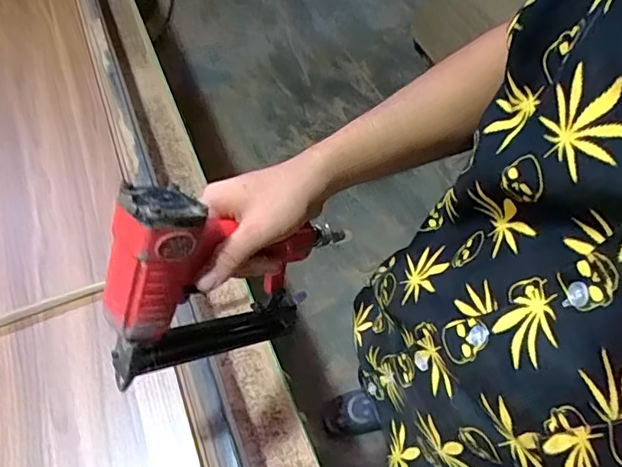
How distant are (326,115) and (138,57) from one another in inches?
36.60

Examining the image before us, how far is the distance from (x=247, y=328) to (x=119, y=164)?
1.402ft

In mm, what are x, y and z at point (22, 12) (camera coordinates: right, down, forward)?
(-602, -460, 1041)

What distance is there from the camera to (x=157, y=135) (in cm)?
98.9

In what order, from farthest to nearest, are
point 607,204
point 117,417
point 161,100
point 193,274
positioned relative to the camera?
point 161,100 → point 117,417 → point 193,274 → point 607,204

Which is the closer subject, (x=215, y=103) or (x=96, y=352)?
(x=96, y=352)

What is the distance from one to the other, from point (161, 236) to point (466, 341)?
218 millimetres

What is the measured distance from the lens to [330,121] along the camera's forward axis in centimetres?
203.7

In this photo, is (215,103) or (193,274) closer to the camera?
(193,274)

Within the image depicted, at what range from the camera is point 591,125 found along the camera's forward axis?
251 millimetres

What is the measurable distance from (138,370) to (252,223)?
0.155 meters

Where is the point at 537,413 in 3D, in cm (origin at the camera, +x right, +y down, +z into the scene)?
(12.8, 10.2, 29.1)

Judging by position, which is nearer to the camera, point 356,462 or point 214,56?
point 356,462

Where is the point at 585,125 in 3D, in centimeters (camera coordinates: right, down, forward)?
(13.5, -5.3, 25.4)

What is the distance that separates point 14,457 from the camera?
546 millimetres

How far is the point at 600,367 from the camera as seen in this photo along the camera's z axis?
24.6 cm

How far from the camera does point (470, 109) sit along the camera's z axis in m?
0.449

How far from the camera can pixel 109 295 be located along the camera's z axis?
15.14 inches

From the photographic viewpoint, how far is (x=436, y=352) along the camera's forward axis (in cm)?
37.2

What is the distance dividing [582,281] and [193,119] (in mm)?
1735

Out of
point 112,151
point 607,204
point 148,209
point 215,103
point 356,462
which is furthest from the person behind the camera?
point 215,103

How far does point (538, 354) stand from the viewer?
0.284 m

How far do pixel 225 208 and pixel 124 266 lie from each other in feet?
0.319
